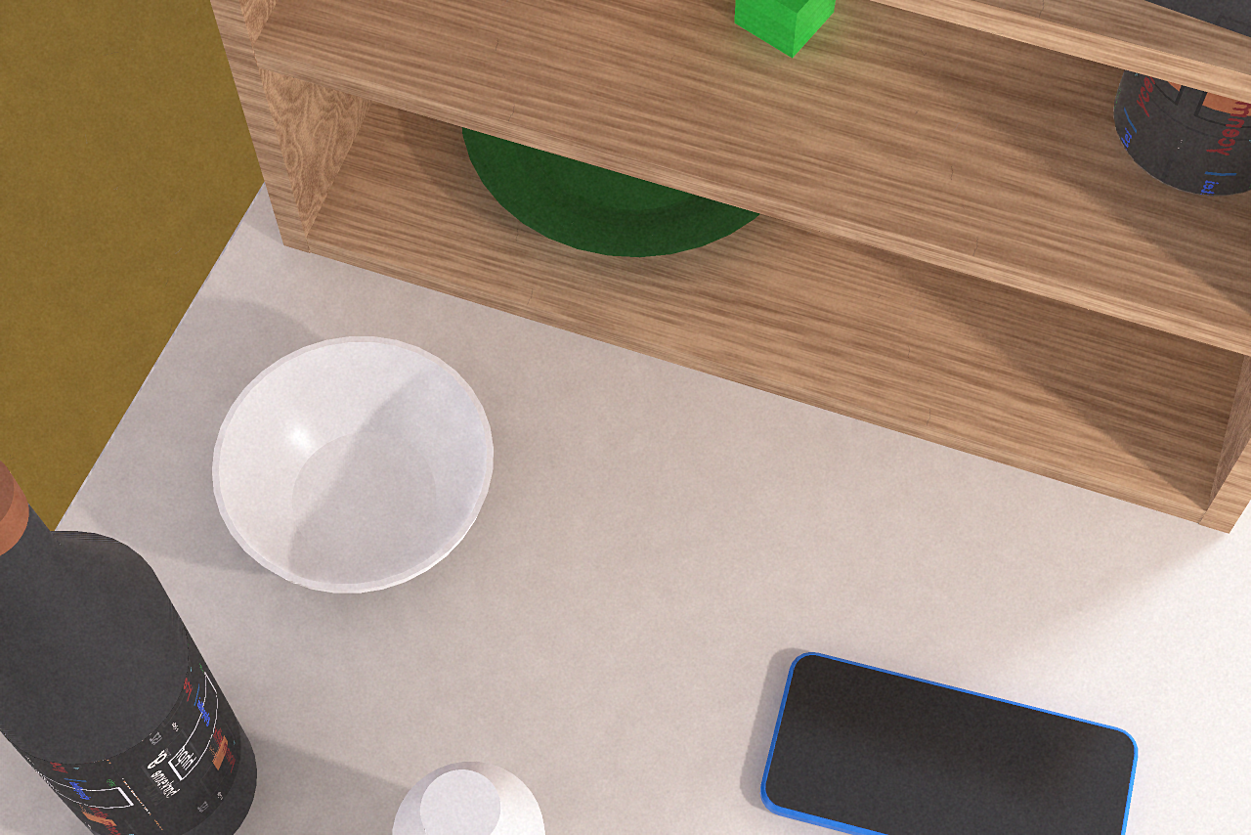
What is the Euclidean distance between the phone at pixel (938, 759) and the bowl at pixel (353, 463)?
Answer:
Approx. 30 cm
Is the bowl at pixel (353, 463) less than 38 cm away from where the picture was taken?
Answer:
Nope
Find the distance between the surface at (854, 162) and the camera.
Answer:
Approx. 84 cm
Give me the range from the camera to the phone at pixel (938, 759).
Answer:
Approx. 89 cm
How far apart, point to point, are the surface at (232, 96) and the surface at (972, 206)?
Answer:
Approx. 117 cm
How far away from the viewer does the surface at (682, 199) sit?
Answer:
Approx. 100 cm
